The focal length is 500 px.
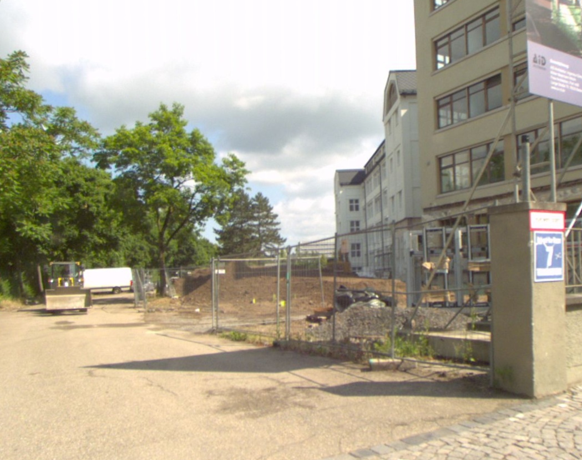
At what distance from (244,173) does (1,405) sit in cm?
2579

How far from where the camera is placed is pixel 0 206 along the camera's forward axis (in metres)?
29.4

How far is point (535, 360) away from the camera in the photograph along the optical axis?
4752 millimetres

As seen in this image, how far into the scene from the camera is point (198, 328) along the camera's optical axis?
52.7 feet

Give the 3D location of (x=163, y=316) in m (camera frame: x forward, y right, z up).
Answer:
(20.52, -5.20, -3.59)

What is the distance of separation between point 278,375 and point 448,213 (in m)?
27.4

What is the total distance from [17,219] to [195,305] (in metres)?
11.8

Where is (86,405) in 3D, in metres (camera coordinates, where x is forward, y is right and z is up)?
(6.00, -2.48, -2.14)

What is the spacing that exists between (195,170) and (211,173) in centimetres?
127

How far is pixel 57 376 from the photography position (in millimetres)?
7932

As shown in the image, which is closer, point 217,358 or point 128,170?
point 217,358

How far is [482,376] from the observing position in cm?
612

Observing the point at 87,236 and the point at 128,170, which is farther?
the point at 87,236

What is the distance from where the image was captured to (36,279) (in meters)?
40.1

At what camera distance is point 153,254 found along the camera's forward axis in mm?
79581

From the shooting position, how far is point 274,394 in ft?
20.3

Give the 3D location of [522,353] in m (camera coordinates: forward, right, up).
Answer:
(4.79, 2.27, -1.21)

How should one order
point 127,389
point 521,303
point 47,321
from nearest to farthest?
point 521,303
point 127,389
point 47,321

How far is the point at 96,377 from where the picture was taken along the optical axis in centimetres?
778

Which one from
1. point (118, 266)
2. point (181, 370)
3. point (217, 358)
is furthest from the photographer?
point (118, 266)

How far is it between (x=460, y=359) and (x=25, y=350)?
9622 mm

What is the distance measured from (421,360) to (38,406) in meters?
5.21
